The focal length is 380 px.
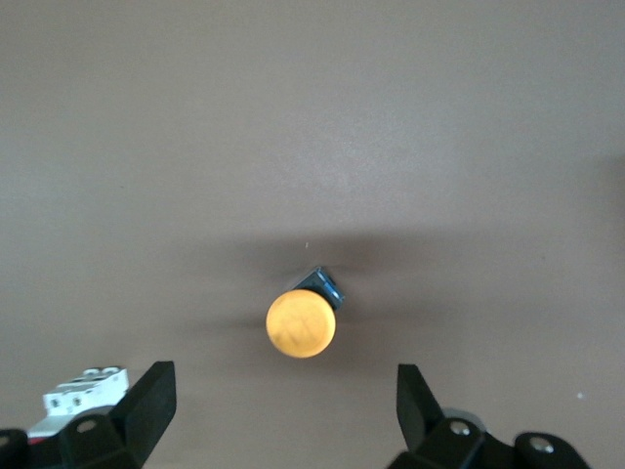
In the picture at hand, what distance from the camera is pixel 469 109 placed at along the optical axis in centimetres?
26.7

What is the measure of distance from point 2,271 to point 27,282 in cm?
2.4

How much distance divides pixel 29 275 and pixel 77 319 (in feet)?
0.178

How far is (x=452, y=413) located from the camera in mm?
285

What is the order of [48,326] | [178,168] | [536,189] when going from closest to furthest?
[536,189] → [178,168] → [48,326]

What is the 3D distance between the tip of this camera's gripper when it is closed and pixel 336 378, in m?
0.140

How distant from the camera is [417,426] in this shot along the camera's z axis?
12.0 cm

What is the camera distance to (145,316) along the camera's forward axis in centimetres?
30.2

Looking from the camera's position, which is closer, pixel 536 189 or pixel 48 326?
pixel 536 189

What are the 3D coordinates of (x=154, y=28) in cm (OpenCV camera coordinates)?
(-12.2, -15.7, 28.4)

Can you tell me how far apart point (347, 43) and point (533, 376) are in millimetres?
280

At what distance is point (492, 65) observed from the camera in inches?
10.35

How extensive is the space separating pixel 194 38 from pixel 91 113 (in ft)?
0.331

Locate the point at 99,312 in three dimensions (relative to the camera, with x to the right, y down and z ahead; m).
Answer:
(-0.176, 0.062, 0.306)

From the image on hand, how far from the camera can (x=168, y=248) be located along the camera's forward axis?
296 millimetres

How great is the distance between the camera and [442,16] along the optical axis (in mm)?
263

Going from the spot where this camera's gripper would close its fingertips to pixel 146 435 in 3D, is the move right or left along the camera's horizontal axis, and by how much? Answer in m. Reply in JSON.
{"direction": "left", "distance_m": 0.045}

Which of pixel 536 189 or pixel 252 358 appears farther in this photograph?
pixel 252 358

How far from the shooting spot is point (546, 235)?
26.8 centimetres

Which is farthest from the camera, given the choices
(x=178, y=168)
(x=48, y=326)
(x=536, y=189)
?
(x=48, y=326)

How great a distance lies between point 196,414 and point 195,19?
30.9cm

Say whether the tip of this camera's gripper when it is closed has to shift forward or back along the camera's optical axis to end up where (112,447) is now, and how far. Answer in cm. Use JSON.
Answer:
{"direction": "back", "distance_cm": 6.5}

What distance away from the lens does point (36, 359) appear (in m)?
0.315

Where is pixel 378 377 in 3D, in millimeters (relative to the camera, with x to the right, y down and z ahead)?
(49, 108, 288)

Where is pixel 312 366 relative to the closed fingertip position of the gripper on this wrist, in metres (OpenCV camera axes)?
(0.009, 0.042, 0.129)

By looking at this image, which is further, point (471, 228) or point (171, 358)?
point (171, 358)

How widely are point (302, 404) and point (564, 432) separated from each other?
0.646ft
